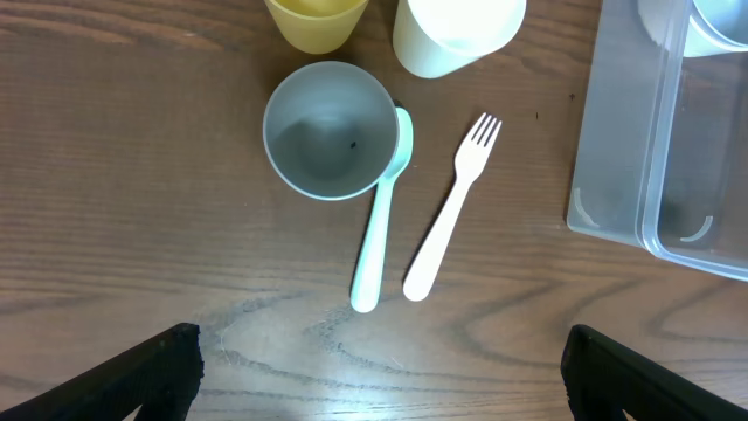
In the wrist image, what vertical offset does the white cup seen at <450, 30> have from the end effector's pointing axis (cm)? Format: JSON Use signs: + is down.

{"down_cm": -7.0}

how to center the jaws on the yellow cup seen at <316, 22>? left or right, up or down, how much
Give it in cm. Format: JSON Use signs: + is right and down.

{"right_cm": -3.4, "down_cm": -7.4}

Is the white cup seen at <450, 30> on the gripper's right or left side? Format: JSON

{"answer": "right"}

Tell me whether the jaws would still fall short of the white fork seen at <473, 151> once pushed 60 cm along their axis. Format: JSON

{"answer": false}

